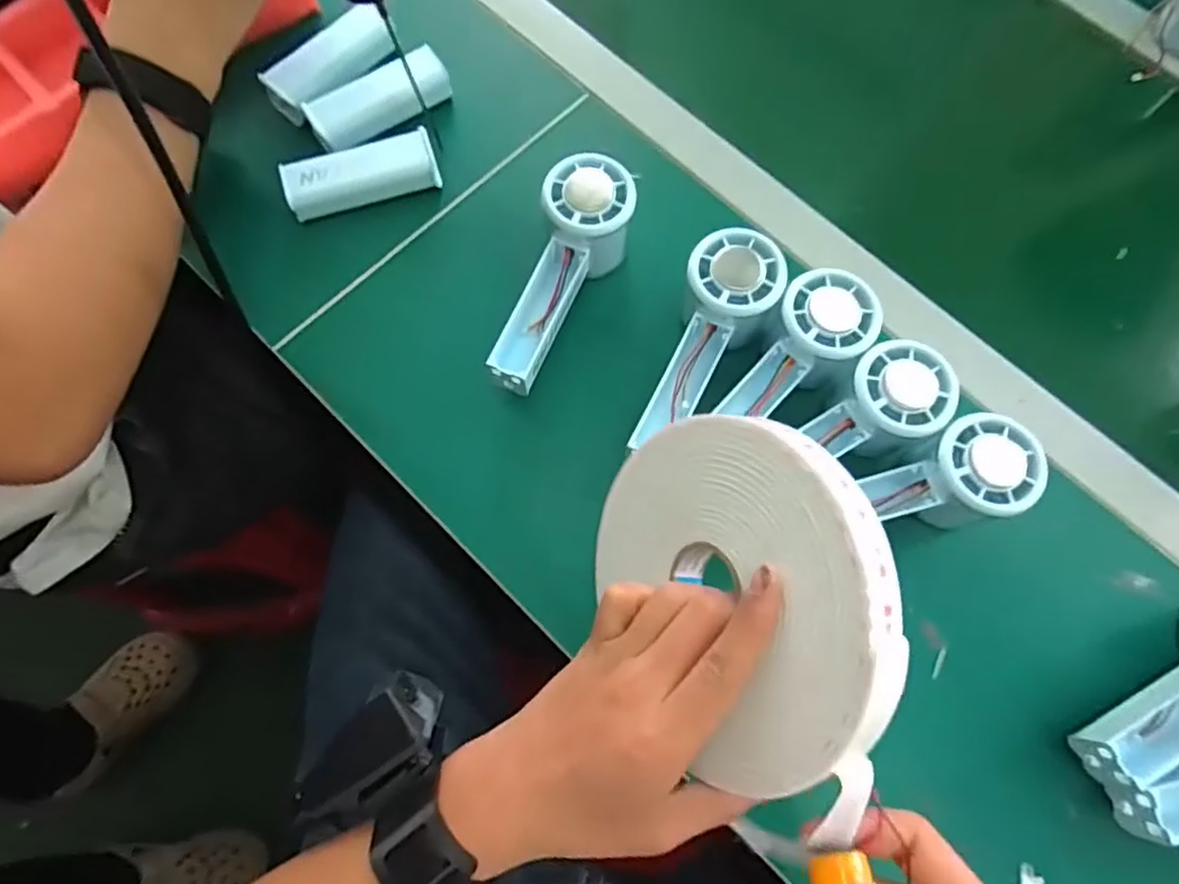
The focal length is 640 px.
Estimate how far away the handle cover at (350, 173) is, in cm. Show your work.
Endpoints: (284, 197), (434, 155)
Actual size ≈ 10.9 cm
Size in the image = √((434 - 284)² + (197 - 155)²) = 156 px
Depth = focal length × actual size / size in the image = 640 × 10.9 / 156 = 44.7 cm
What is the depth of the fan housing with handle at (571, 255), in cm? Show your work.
Endpoints: (602, 154), (526, 395)
Actual size ≈ 16.0 cm
Size in the image = √((602 - 526)² + (395 - 154)²) = 253 px
Depth = focal length × actual size / size in the image = 640 × 16.0 / 253 = 40.5 cm
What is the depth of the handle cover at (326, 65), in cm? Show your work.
Endpoints: (273, 105), (384, 23)
Actual size ≈ 10.0 cm
Size in the image = √((384 - 273)² + (105 - 23)²) = 138 px
Depth = focal length × actual size / size in the image = 640 × 10.0 / 138 = 46.4 cm
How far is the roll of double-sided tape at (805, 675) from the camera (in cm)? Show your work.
Endpoints: (643, 444), (849, 846)
Actual size ≈ 19.4 cm
Size in the image = √((849 - 643)² + (846 - 444)²) = 452 px
Depth = focal length × actual size / size in the image = 640 × 19.4 / 452 = 27.5 cm
